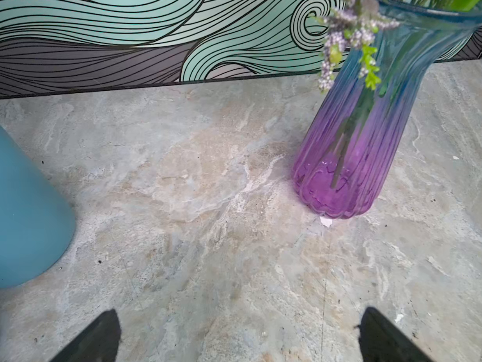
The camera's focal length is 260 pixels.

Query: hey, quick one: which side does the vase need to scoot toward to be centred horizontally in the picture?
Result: Left
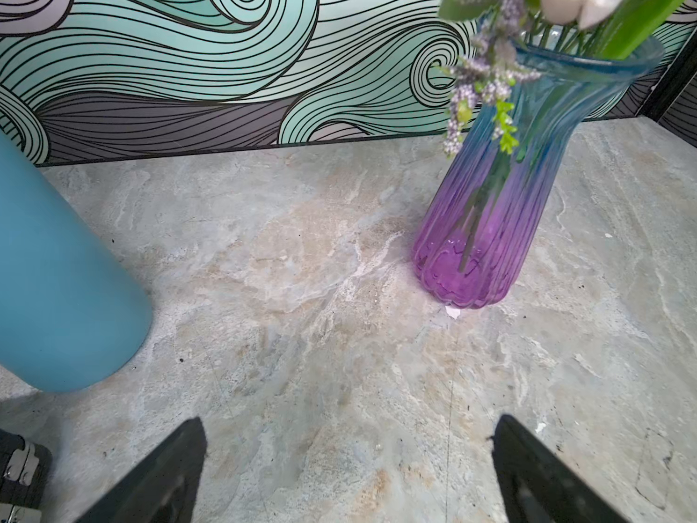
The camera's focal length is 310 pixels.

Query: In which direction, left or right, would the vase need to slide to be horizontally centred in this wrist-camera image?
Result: Left
